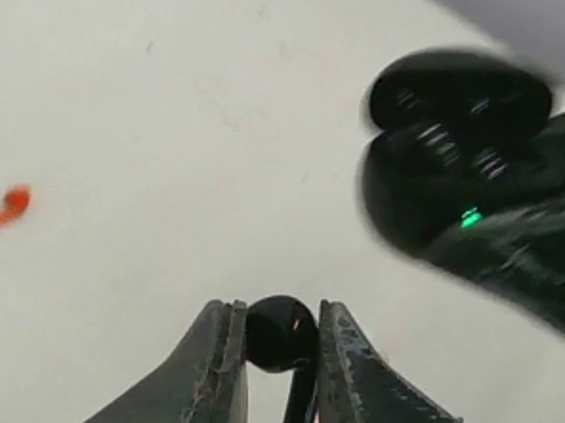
Looking through the camera, the surface at column 445, row 328 is about 47.5 cm away.
The distance of the surface at column 445, row 328 from the surface at column 226, row 237 is about 15.2 cm.
The surface at column 445, row 107 is at a depth of 17.8 cm.
Given the surface at column 128, row 14 and the surface at column 212, row 418, the farther one from the lens is the surface at column 128, row 14.
